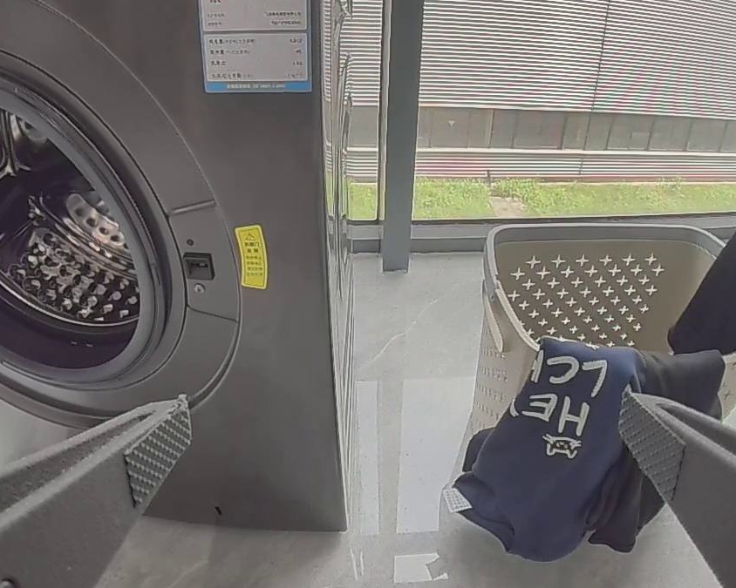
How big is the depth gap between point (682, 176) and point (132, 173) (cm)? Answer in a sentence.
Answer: Measured from the camera, point (682, 176) sits behind point (132, 173) by 88.3 cm.
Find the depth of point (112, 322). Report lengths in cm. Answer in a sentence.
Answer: The z-distance from the camera to point (112, 322) is 48.6 cm.
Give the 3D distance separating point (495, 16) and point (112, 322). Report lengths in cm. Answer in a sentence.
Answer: Point (112, 322) lies at a distance from point (495, 16) of about 95.4 cm.
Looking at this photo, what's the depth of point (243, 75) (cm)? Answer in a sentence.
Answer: The picture puts point (243, 75) at a depth of 24.0 cm.
